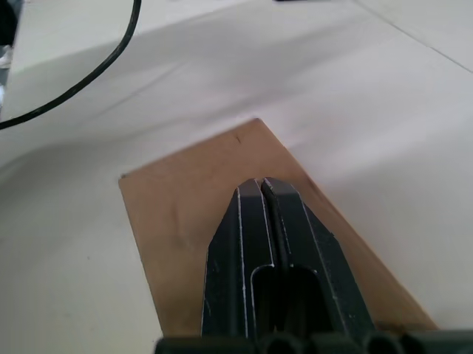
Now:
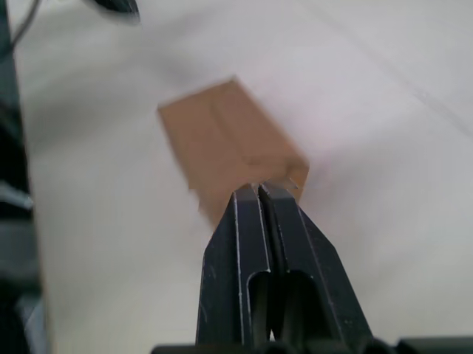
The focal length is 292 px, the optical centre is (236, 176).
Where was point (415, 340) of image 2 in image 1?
on the gripper
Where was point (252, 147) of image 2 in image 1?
hidden
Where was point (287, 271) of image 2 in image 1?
on the gripper
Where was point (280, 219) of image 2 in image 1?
on the gripper
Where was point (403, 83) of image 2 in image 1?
out of view
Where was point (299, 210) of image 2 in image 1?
on the gripper
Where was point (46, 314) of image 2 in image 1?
out of view
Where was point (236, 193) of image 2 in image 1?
on the gripper
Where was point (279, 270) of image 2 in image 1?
on the gripper
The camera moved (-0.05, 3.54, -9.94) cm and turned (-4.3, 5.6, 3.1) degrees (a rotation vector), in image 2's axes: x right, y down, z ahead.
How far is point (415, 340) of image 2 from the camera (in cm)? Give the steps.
Match in image 1: it moves with the camera, so can't triangulate
Depth ≈ 5.6 cm
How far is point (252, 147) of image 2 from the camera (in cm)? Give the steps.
Match in image 1: hidden, so can't triangulate
Depth ≈ 17.9 cm
